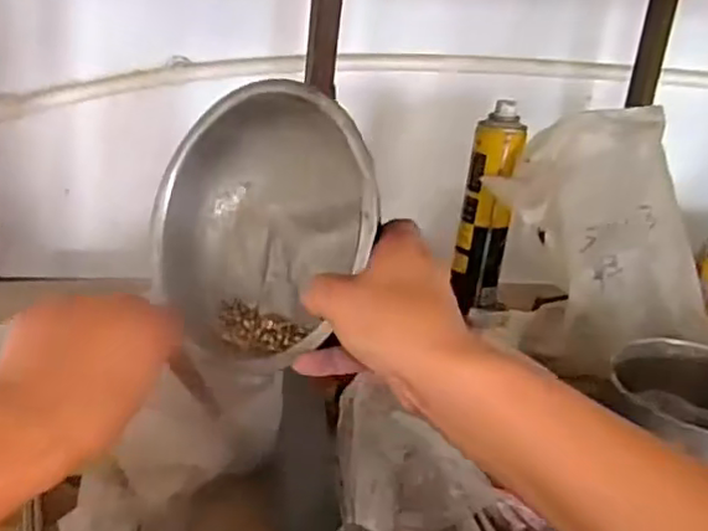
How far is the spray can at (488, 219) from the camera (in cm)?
74.6
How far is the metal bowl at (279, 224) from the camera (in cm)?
46.8
